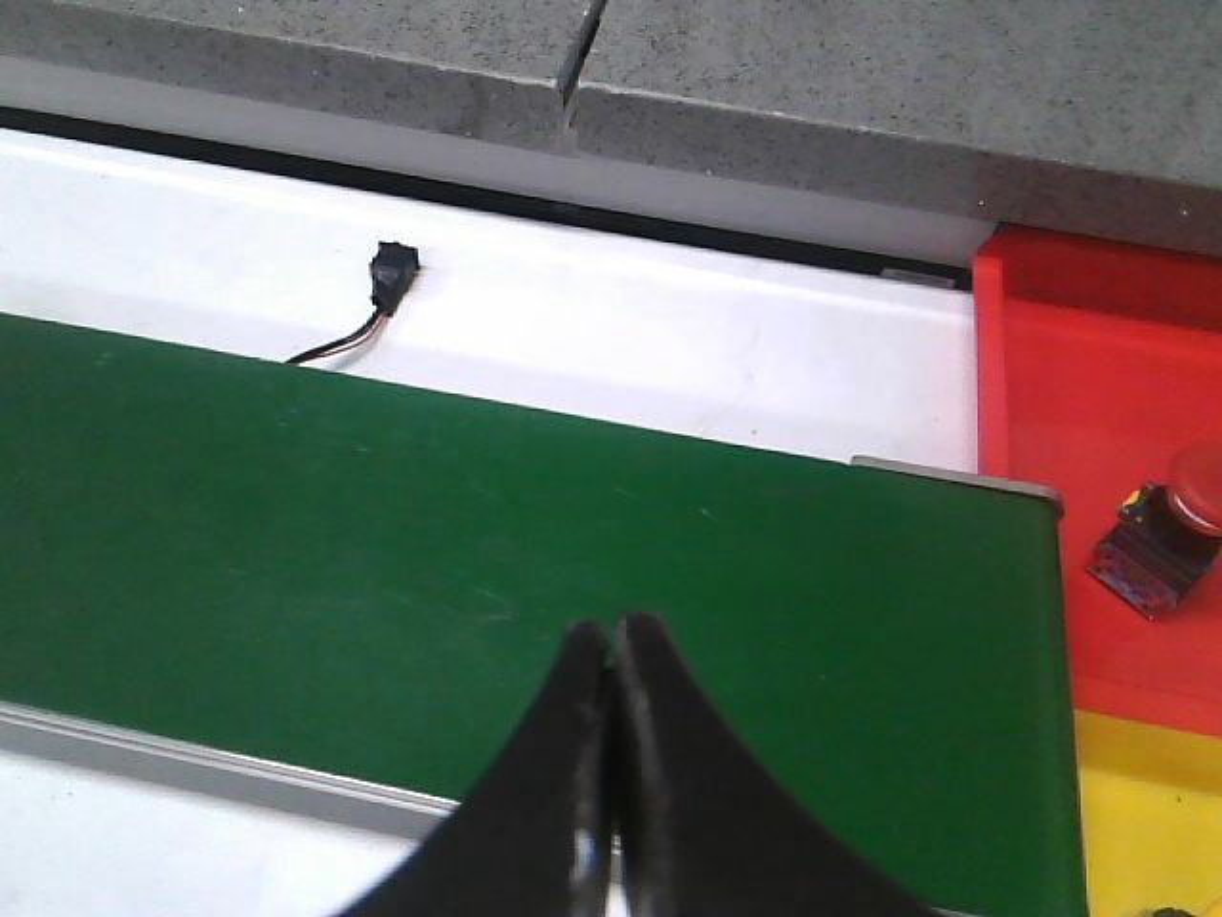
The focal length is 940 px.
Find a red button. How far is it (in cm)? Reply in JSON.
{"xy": [1194, 482], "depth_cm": 35.1}
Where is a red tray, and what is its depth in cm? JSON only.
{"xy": [1096, 333], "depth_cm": 49.0}
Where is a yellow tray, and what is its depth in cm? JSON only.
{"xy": [1152, 778], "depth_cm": 35.9}
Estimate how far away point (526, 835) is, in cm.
6.9
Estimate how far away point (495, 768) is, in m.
0.08
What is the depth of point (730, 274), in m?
0.51
